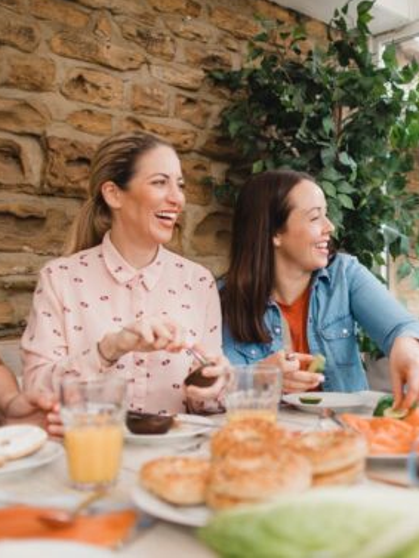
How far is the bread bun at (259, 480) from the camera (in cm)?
74.6
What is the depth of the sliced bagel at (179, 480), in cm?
79.4
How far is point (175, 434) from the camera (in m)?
1.19
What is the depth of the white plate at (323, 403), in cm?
153.9
